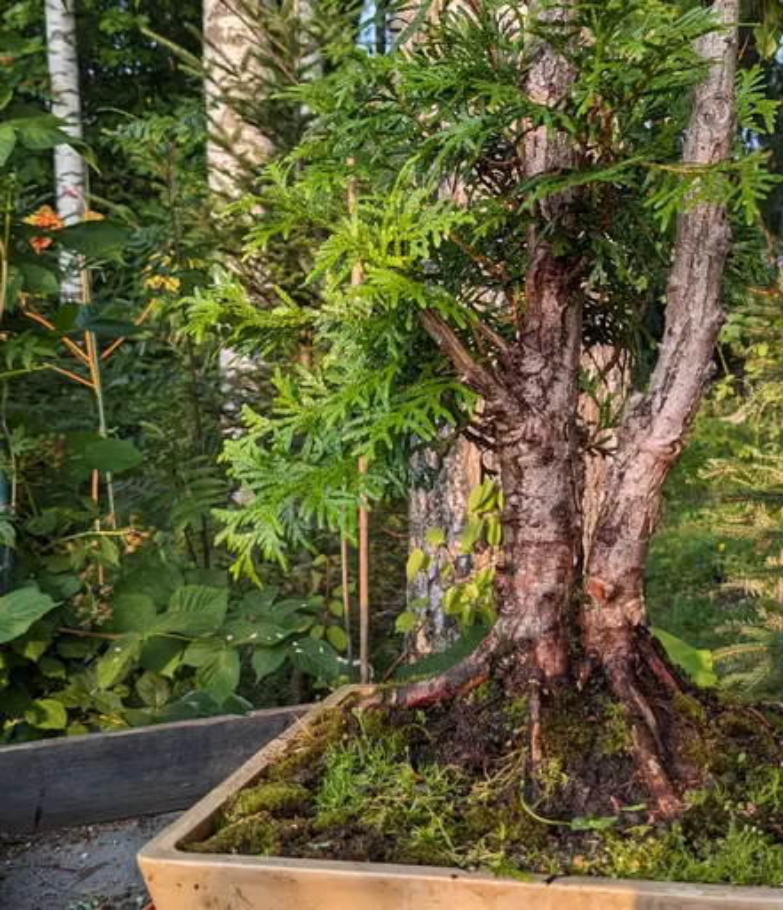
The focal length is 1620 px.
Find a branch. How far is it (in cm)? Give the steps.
Position in the image: (458, 352)
Opposite edges: (421, 311), (492, 391)
Size in the image = sqrt((492 - 421)^2 + (391 - 311)^2) = 107 px
Real size: about 7.5 cm
Distance from the camera = focal length * real size / size in the image = 1620 * 7.5 / 107 = 113.6 cm
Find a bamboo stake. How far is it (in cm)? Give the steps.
Position in the image: (361, 514)
Opposite edges: (350, 159), (368, 681)
Size in the image = sqrt((368 - 350)^2 + (681 - 159)^2) = 522 px
Real size: about 53.2 cm
Distance from the camera = focal length * real size / size in the image = 1620 * 53.2 / 522 = 165.1 cm
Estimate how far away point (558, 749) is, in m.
1.11
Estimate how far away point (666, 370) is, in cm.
112.1
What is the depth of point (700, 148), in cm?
110.9
